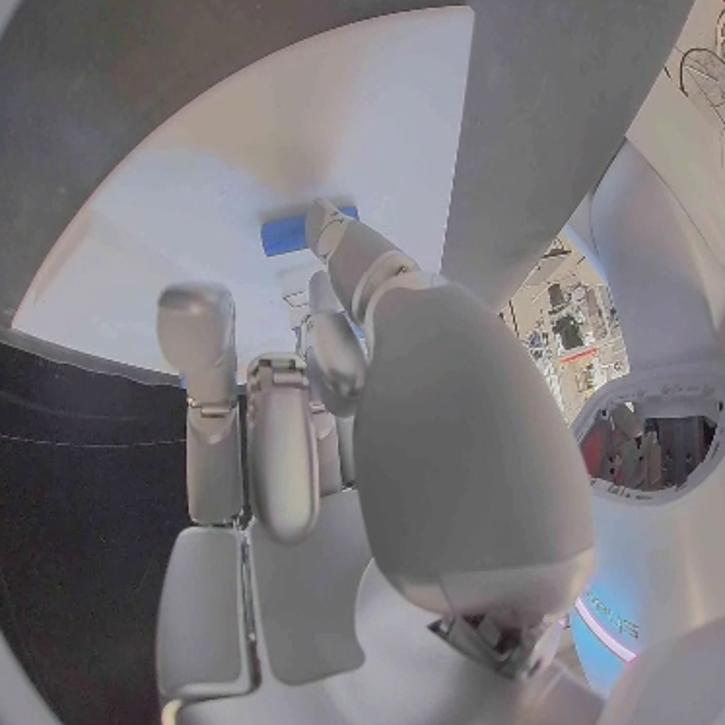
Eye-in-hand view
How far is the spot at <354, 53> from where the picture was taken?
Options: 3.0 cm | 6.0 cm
6.0 cm
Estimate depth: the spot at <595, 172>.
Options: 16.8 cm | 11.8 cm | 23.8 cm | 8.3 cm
11.8 cm
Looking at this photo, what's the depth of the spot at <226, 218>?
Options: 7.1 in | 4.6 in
4.6 in
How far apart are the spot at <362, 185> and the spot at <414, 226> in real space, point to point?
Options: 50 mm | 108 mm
50 mm
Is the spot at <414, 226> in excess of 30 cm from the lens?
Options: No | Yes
No
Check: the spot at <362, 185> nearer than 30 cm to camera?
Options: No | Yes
Yes
